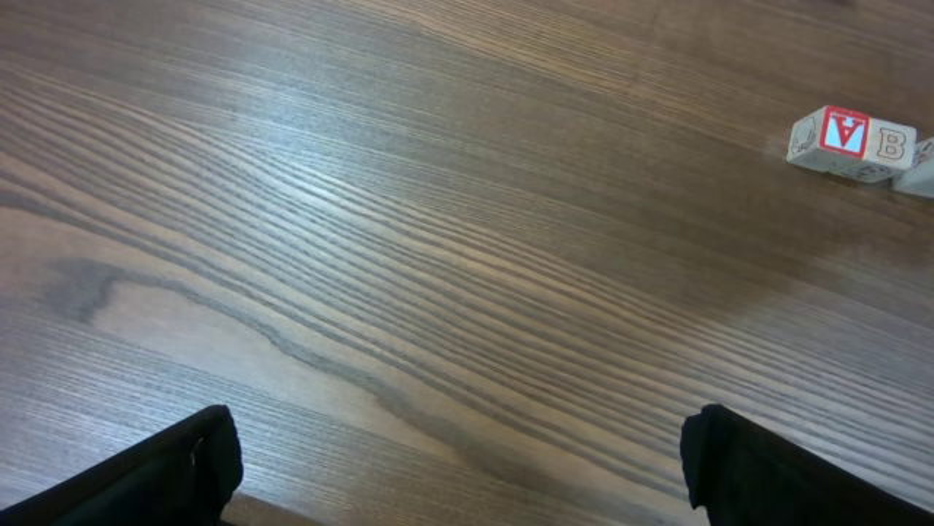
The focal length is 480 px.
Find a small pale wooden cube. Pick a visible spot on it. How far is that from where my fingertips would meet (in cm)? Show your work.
Where the fingertips would meet: at (464, 432), depth ≈ 9.5 cm
Small pale wooden cube: at (886, 159), depth ≈ 29.9 cm
Ahead = object depth - fingertip depth = 29.9 - 9.5 = 20.4 cm
Right of the fingertips ≈ 26.7 cm
Down from the fingertips ≈ -10.0 cm
Total distance = sqrt(ahead^2 + right^2 + down^2) = sqrt(20.4^2 + 26.7^2 + (-10.0)^2) = 35.1 cm
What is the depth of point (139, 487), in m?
0.069
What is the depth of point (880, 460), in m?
0.308
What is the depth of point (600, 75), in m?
0.337
